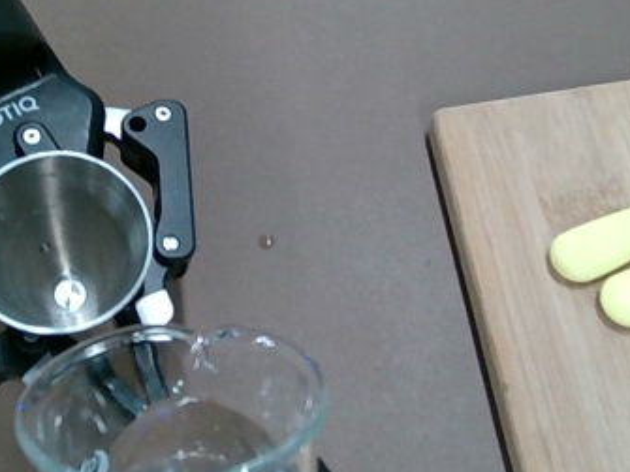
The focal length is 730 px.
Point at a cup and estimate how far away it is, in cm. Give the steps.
Pixel: (57, 247)
Endpoints: (55, 151), (55, 335)
Span in the image = 335 - 151 = 184 px
Actual span: about 4.5 cm
Distance = focal length * actual span / span in the image = 730 * 4.5 / 184 = 17.9 cm
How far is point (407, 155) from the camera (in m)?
0.34
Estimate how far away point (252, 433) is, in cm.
14.1
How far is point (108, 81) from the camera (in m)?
0.37
